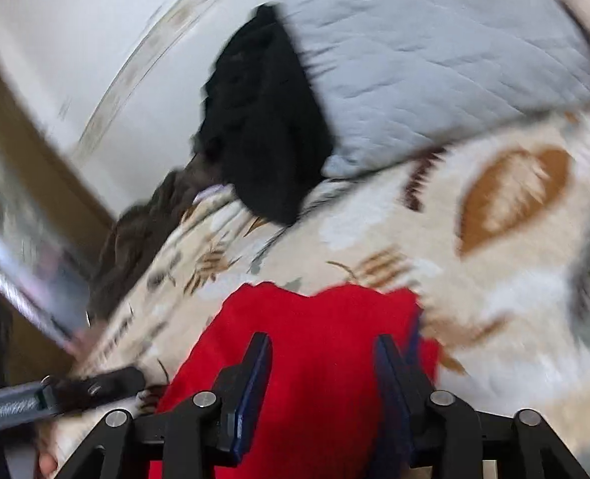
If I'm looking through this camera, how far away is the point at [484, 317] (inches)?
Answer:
6.9 inches
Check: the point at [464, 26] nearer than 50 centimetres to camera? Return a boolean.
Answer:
True
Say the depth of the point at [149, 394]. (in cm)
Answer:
32.0 centimetres
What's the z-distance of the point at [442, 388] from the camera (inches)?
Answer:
6.2 inches
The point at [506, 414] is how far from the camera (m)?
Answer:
0.118 metres
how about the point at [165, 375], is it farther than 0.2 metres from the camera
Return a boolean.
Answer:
True
